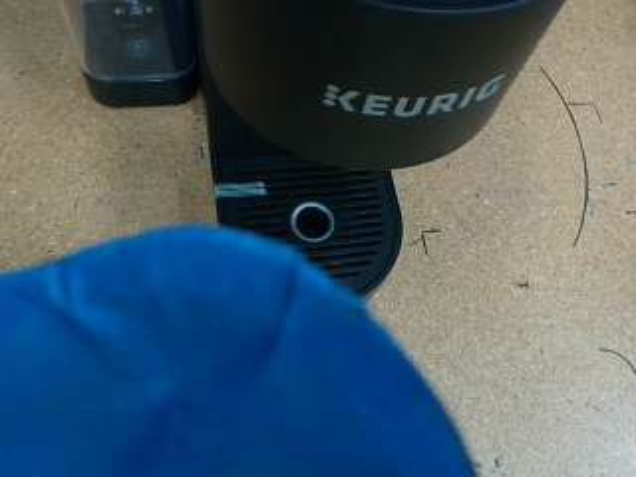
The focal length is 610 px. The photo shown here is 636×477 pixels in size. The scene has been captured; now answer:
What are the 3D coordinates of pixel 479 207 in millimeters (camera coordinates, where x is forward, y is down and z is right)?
(442, -22, 110)

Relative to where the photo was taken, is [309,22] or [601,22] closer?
[309,22]

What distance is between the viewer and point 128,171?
41.6cm

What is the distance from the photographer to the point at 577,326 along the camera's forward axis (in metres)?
0.41

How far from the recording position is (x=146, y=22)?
14.80 inches

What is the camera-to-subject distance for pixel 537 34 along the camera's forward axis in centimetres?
17.9

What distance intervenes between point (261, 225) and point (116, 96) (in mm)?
143

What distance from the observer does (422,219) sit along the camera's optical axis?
1.416 ft

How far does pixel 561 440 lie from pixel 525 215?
156 millimetres

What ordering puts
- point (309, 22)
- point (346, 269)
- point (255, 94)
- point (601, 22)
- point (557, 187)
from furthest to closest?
point (601, 22), point (557, 187), point (346, 269), point (255, 94), point (309, 22)

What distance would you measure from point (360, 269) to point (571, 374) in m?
0.16

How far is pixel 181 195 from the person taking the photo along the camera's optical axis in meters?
0.41

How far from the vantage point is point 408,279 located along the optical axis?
0.41 metres

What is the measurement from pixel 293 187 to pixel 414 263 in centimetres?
9.8

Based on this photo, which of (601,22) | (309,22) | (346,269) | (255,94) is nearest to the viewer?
(309,22)

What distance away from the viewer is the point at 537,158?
0.47m

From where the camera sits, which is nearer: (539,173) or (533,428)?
(533,428)

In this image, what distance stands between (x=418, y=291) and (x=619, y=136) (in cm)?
21.9

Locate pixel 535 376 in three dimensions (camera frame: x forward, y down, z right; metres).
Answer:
(0.396, 0.090, 0.134)

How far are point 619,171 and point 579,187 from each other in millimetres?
38

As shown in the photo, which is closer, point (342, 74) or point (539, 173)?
point (342, 74)

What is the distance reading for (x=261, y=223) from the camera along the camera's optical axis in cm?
38.4

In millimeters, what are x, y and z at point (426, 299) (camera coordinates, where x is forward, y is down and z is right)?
(408, 41, 66)
